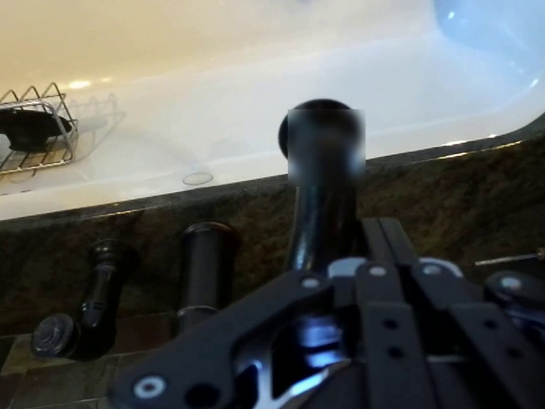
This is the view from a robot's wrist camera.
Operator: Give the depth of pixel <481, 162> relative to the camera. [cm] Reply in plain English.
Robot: The depth is 45.1 cm.
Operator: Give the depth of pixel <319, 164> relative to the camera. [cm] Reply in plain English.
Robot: The depth is 16.6 cm.
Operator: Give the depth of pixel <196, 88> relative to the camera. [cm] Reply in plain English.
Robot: The depth is 59.6 cm.
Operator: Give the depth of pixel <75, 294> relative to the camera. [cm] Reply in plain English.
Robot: The depth is 52.5 cm.
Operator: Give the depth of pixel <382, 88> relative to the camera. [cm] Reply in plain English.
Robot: The depth is 54.6 cm.
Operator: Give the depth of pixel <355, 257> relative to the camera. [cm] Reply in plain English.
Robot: The depth is 15.1 cm.
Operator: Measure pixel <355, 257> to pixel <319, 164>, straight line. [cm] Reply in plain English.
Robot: Looks like 3.6 cm.
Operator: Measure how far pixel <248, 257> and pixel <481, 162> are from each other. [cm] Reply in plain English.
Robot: Just about 25.2 cm.
